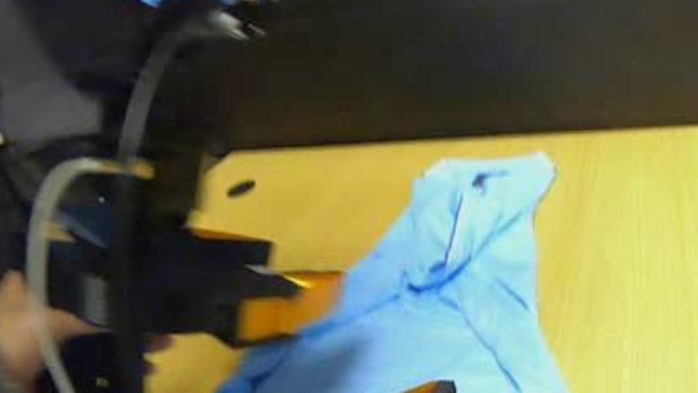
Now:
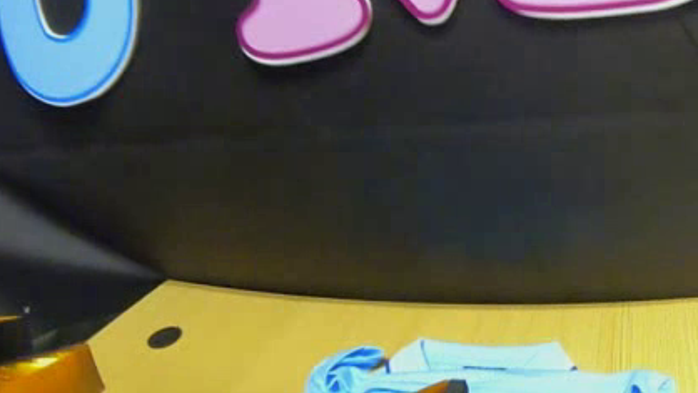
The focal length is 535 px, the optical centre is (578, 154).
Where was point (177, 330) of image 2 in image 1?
[251, 182]
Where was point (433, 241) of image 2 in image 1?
[461, 83]
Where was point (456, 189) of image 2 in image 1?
[479, 43]
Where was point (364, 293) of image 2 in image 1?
[407, 130]
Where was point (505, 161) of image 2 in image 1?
[511, 23]
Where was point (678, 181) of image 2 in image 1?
[623, 36]
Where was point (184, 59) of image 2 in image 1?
out of view
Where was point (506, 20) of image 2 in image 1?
out of view
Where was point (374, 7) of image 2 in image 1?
out of view
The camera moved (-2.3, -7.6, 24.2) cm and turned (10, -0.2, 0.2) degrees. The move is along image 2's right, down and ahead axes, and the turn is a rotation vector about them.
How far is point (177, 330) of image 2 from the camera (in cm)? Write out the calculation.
Match in image 1: (251, 182)
Lens distortion: too large to triangulate
Estimated depth ≈ 47.1 cm
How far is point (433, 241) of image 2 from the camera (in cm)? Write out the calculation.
Match in image 1: (461, 83)
Lens distortion: too large to triangulate
Estimated depth ≈ 47.6 cm
